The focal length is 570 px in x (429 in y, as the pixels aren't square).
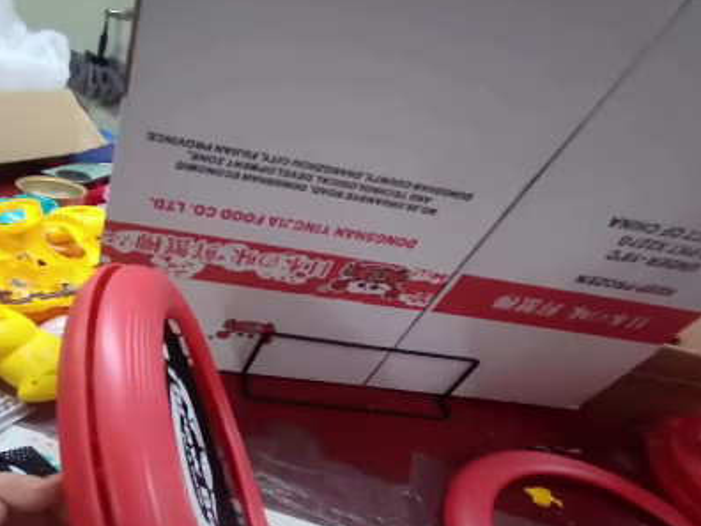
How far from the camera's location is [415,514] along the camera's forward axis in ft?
1.559

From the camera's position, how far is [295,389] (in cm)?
59.4

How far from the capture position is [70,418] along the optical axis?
16.8 cm

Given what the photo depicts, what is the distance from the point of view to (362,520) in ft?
1.466

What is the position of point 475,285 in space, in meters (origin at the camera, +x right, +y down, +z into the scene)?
(0.109, 0.030, 0.552)

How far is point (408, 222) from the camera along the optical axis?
0.486m

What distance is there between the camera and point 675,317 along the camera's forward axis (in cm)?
64.1

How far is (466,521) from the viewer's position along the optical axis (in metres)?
0.465

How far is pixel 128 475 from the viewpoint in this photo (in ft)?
0.536

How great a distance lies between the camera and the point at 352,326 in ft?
1.844

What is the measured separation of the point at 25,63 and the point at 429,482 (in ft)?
3.272

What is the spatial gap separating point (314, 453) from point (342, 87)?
0.395 meters

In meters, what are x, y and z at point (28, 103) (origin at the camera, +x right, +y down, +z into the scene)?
(-0.504, -0.329, 0.875)

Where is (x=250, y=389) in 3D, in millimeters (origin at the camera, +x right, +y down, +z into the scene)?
(-103, 174, 569)

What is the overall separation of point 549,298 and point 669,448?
0.861 ft
